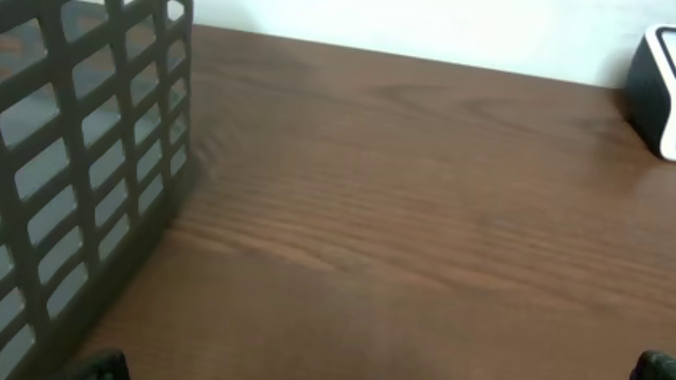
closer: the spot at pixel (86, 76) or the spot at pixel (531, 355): the spot at pixel (86, 76)
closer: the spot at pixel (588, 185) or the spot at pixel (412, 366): the spot at pixel (412, 366)
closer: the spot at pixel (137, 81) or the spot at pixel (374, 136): the spot at pixel (137, 81)
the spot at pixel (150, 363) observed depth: 26.9 centimeters
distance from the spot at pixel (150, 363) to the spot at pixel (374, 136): 26.5 centimeters
